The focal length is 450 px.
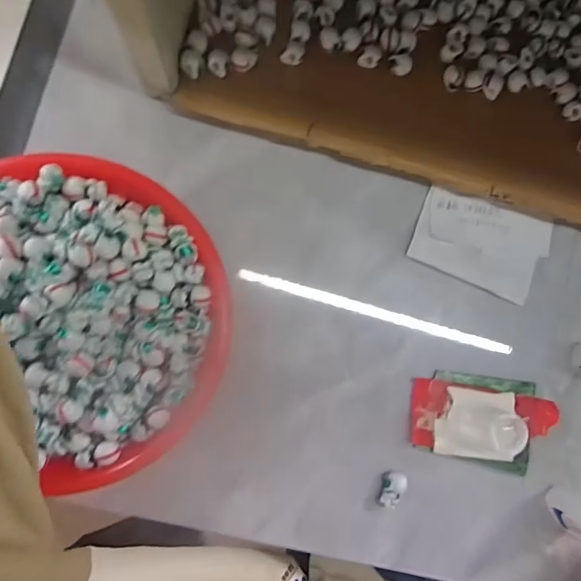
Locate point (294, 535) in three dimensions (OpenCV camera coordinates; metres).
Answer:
(0.003, 0.166, 0.300)

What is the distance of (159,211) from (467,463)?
0.274 m

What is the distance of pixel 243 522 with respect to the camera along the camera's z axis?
0.297 meters

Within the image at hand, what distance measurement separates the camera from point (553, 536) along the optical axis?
32.0 cm

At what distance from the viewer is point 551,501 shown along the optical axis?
1.046 ft

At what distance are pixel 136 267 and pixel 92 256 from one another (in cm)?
2.5

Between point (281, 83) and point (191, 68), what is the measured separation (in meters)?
0.059

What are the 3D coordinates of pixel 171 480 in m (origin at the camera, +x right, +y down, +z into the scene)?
(-0.079, 0.128, 0.302)

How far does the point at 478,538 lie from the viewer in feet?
1.018

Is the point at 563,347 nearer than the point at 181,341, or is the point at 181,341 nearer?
the point at 181,341

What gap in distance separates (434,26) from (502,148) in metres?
0.100

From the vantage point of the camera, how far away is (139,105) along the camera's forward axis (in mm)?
316

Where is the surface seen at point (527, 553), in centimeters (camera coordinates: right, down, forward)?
(17.4, 19.4, 31.7)

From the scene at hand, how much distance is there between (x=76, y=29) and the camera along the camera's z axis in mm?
314

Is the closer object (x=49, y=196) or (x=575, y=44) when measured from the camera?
(x=49, y=196)

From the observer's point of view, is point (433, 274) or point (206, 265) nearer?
point (206, 265)

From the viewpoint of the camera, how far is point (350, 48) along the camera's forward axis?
1.025 ft

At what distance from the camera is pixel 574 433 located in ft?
1.080

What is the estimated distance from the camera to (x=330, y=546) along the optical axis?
303 millimetres

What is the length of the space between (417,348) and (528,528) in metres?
0.157

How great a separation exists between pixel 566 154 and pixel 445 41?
0.409 ft
